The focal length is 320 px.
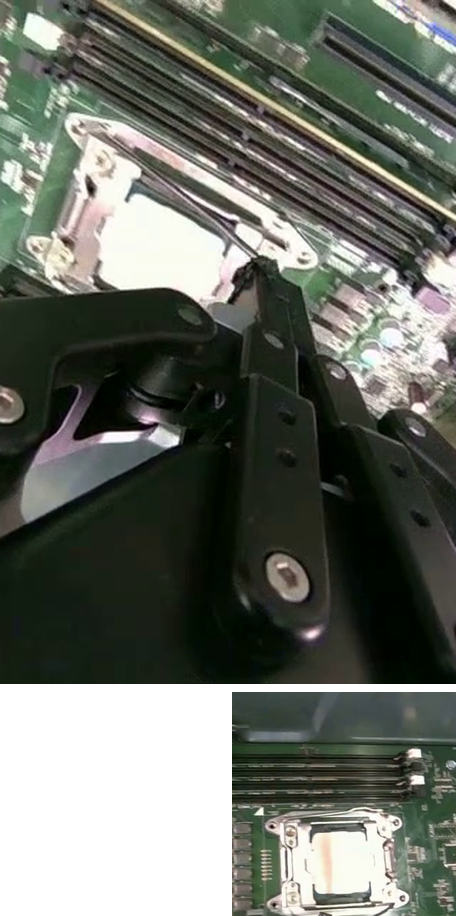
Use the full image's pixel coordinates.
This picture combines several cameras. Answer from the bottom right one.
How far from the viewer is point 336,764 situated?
0.245 metres

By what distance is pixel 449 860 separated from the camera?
0.257m

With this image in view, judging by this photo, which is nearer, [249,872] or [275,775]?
[249,872]

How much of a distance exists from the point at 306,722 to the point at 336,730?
0.025 metres

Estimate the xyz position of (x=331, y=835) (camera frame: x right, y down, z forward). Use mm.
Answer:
(-9, 23, 227)

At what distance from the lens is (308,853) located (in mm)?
221

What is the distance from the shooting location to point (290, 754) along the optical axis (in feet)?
0.774

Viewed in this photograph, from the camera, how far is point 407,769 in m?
0.247

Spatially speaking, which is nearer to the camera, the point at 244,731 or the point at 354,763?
the point at 244,731

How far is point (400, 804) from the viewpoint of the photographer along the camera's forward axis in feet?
0.836

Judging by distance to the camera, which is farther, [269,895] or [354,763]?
[354,763]

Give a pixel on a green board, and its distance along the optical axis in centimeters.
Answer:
(453, 856), 25.9 centimeters

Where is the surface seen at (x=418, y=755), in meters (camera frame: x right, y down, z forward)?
(0.054, -0.036, 0.246)

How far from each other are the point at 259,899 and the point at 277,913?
1.6 cm

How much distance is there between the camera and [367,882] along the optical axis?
22.8cm

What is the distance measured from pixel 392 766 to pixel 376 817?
43 millimetres

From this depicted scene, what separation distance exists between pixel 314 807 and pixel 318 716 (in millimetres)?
66

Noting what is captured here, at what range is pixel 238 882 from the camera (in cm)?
20.6
